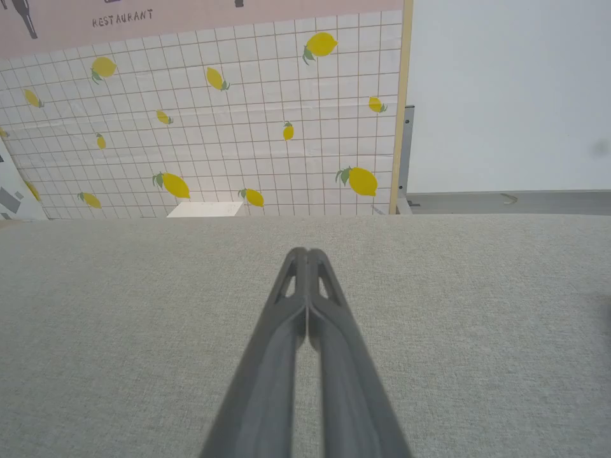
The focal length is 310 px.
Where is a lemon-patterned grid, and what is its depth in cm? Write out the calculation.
Position in the image: (242, 110)
Endpoints: (185, 32), (200, 200)
Apparent span = sqrt((200 - 185)^2 + (200 - 32)^2) = 169 px
True span: about 47.4 cm
Distance = focal length * true span / apparent span = 310 * 47.4 / 169 = 86.9 cm
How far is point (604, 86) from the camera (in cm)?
83.5
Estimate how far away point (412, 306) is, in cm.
26.7
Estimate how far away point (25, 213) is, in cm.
119.5
